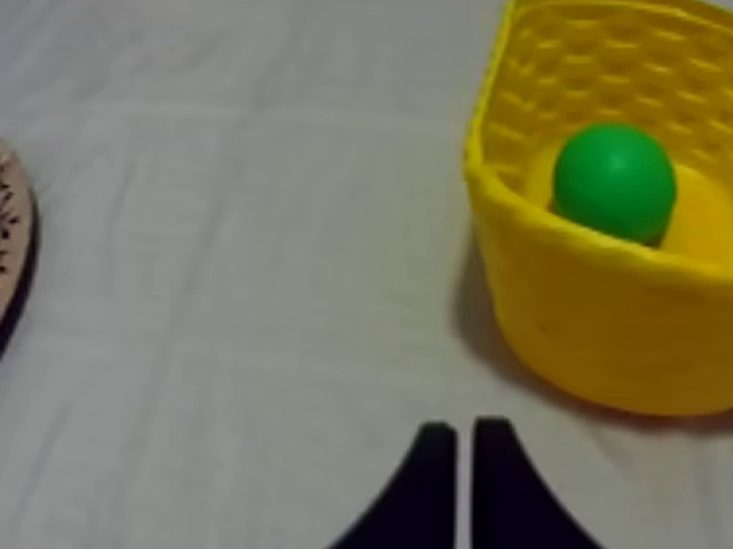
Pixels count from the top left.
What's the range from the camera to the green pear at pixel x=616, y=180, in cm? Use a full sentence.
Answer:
The distance from the camera to the green pear at pixel x=616, y=180 is 31.3 cm.
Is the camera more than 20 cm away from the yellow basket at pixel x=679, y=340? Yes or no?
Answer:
yes
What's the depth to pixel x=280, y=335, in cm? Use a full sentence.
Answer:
The distance from the camera to pixel x=280, y=335 is 33.5 cm.
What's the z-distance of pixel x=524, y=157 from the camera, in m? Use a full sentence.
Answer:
In camera coordinates, pixel x=524, y=157 has a depth of 0.407 m.
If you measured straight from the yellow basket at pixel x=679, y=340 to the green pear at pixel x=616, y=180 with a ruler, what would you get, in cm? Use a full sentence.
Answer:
The yellow basket at pixel x=679, y=340 and the green pear at pixel x=616, y=180 are 8.8 cm apart.
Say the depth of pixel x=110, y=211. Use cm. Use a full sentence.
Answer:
The range from the camera to pixel x=110, y=211 is 38.8 cm.
